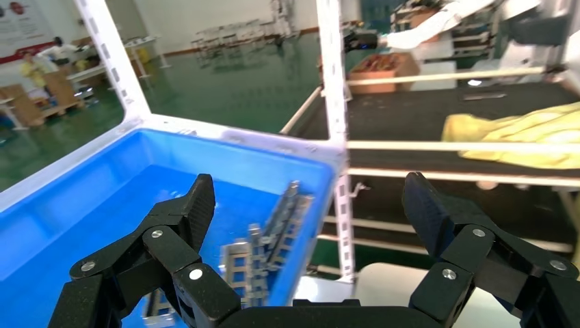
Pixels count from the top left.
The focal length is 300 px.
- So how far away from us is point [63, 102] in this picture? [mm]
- 4989 millimeters
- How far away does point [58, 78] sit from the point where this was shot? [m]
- 4.891 meters
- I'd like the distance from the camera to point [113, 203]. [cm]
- 45.1 centimeters
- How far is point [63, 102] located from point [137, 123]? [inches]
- 223.8 inches
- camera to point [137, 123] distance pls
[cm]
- 63.4 centimeters
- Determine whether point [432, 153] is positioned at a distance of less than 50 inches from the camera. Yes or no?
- Yes
